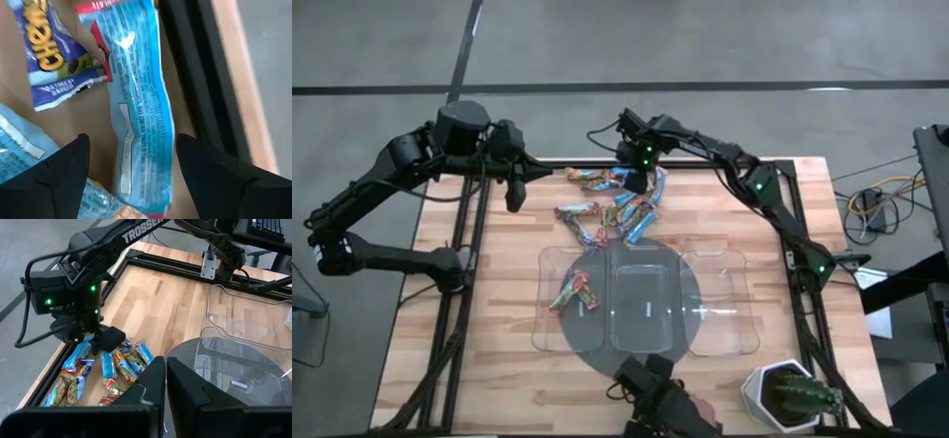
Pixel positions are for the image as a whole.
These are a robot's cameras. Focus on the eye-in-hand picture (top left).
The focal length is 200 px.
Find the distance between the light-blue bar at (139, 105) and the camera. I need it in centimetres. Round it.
9 cm
